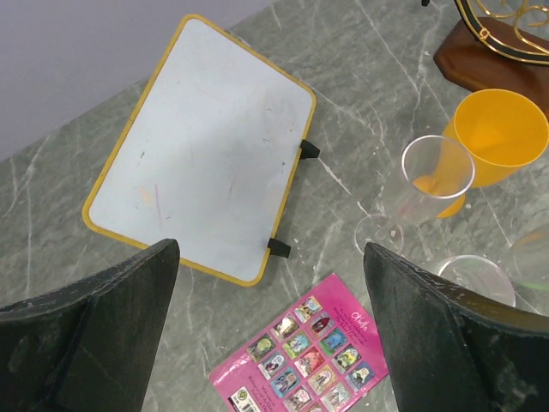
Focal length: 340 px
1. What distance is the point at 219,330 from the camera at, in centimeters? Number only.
42.1
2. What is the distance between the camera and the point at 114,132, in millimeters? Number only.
534
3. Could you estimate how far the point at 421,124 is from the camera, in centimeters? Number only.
50.0
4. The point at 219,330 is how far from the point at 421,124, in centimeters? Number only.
41.0
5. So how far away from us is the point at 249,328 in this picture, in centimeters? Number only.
41.9
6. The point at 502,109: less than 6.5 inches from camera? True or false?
false
